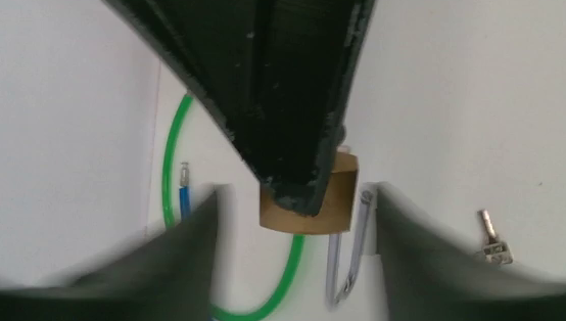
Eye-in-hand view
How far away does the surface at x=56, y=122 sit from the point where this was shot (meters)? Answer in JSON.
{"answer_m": 0.599}
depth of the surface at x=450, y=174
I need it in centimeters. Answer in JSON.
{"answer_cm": 33.5}
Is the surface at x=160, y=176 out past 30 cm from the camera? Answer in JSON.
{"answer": true}
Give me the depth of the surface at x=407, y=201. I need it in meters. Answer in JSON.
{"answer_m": 0.363}
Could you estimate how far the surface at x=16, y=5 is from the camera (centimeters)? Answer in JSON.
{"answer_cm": 53.6}
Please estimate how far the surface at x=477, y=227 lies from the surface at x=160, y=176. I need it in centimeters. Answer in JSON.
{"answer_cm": 47.2}
